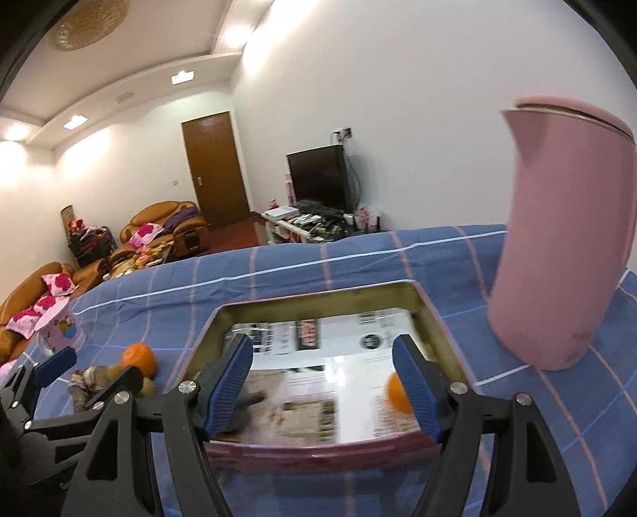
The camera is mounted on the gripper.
Estimate how far from the lens the spot at pixel (244, 412) is. Answer in millimeters.
Approximately 170 mm
Estimate how far from the lens the small orange at (394, 391) is. Answer in millimeters.
Approximately 144 mm
Estimate how far from the lens the spot at pixel (373, 397) is. Answer in millimeters.
Approximately 169 mm
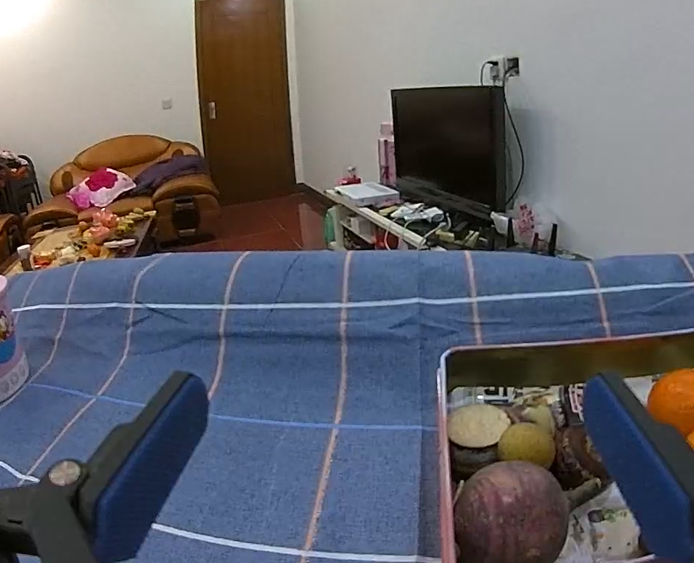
Estimate how far from the lens the spot at pixel (413, 215) is. Answer in millimeters.
Approximately 1810 mm
Estimate how far from the lens the spot at pixel (196, 248) is. Answer in millimeters.
Approximately 3166 mm
Estimate how far from the lens the spot at pixel (595, 282) is. Answer in millimeters.
Approximately 284 mm
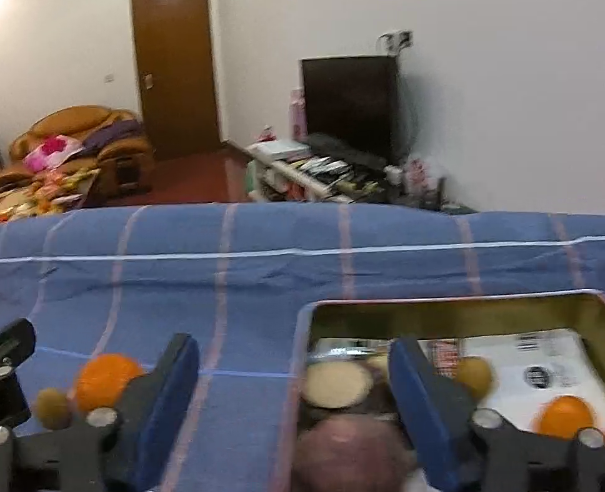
Estimate how far from the lens the purple fruit at (350, 478) is. Answer in millimeters.
Approximately 117 mm
Estimate how far from the lens the spot at pixel (280, 89) is. Answer in millimeters.
Approximately 2668 mm
Estimate how far from the lens the spot at pixel (555, 183) is. Answer in millimeters.
Approximately 985 mm
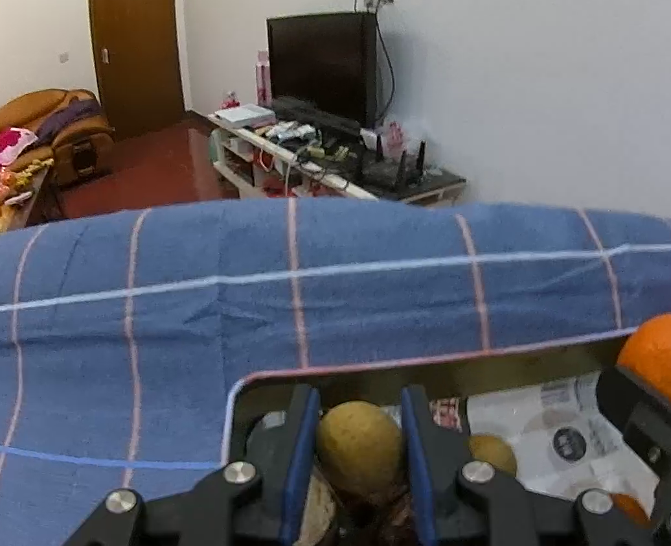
Estimate how far from the lens the blue checked cloth at (176, 322) is. Answer in millimeters.
Approximately 184 mm
Estimate how far from the lens the paper-lined metal tray at (346, 377) is. Answer in millimeters.
Approximately 149 mm
Estimate how far from the lens the small yellow-brown round fruit at (361, 455) is. Answer in millimeters.
Approximately 94 mm
